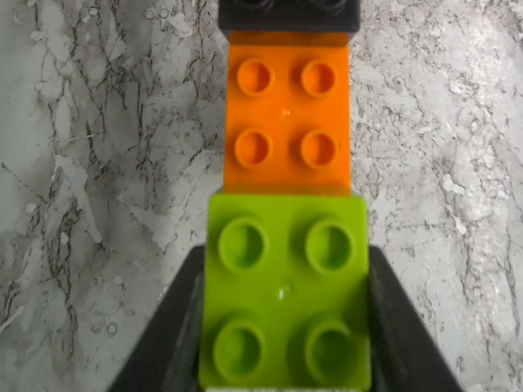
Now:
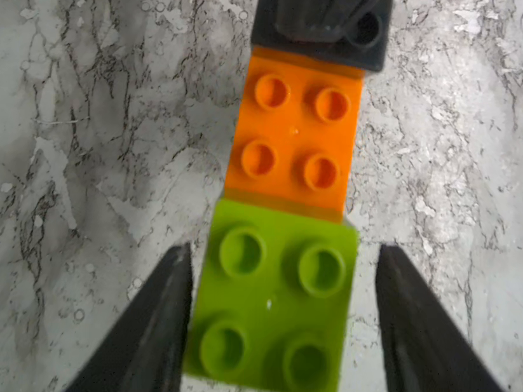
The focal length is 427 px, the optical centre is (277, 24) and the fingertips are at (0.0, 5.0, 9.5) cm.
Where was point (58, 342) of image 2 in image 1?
[94, 357]
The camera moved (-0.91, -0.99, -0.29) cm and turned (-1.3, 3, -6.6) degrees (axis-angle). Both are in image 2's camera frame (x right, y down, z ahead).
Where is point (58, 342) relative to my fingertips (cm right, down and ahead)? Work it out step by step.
In image 1: (94, 357)
Lens distortion: small, but non-square pixels can throw off triangulation
Depth by eye: about 20.0 cm
Right of the camera: about -10.3 cm
Down from the camera: about 14.0 cm
Offset = (right, down, depth) - fingertips = (-10.3, 14.0, 20.0) - (0.0, 5.0, 9.5) = (-10.3, 9.0, 10.5) cm
Would the fingertips close on that exact spot? no
